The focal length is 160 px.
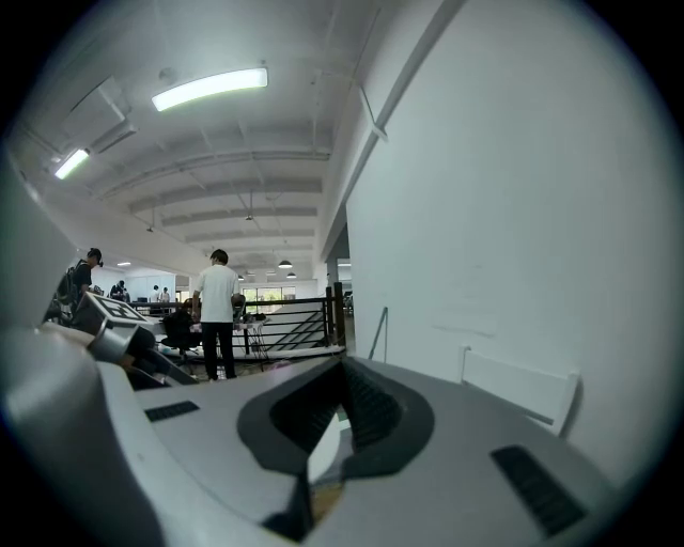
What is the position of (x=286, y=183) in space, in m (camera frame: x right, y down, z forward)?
(-1.299, -2.172, 3.380)

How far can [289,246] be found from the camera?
549.0cm

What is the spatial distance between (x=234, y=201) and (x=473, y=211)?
16.500ft

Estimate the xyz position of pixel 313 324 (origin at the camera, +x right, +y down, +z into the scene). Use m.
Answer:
(-0.573, 0.962, 3.119)

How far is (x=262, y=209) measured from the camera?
13.691 feet

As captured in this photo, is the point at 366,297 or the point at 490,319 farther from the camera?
the point at 366,297

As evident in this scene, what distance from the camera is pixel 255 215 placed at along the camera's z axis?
13.667 ft

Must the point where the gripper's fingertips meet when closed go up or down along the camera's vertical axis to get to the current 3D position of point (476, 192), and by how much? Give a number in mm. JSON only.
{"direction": "up", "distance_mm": 305}

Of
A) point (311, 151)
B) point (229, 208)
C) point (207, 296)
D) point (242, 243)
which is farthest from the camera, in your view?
point (242, 243)

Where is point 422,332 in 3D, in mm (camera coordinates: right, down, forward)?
(350, 249, 645)

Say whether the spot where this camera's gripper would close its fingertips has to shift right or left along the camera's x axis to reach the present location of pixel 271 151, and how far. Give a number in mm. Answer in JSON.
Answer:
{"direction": "left", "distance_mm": 1150}

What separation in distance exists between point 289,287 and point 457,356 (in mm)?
4754

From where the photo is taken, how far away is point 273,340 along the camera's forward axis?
9.411 feet

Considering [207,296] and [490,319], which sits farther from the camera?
[207,296]

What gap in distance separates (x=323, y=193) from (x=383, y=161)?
2.608 meters

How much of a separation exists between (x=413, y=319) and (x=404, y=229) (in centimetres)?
44.9

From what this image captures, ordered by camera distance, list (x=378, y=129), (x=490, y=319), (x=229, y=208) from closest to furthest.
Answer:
(x=490, y=319)
(x=378, y=129)
(x=229, y=208)

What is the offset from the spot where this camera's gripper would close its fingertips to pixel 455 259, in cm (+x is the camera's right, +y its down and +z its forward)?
(39.1, -11.0, 37.7)

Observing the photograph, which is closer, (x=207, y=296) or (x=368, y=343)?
(x=368, y=343)

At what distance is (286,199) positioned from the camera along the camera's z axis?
3876 mm

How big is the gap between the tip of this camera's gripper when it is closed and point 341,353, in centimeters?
283.8

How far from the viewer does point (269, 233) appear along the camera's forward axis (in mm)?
5183

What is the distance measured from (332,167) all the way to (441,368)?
272.9 cm

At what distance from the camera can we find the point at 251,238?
5197 mm

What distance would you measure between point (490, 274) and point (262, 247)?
6140 mm

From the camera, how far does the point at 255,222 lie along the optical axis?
4519mm

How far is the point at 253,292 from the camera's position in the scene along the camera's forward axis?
186.01 inches
